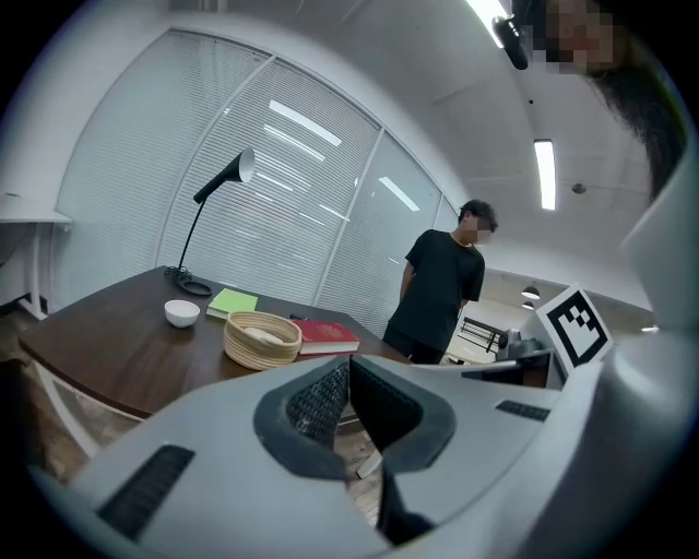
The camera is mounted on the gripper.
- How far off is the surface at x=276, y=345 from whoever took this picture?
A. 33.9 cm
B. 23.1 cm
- A
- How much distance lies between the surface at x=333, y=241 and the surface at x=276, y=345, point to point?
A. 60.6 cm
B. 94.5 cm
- B
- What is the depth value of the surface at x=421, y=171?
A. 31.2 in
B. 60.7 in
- B
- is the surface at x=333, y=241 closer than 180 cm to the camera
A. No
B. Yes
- B
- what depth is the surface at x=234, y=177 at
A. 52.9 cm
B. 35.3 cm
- A
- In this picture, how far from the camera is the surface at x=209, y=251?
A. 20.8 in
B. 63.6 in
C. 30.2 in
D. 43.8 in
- C
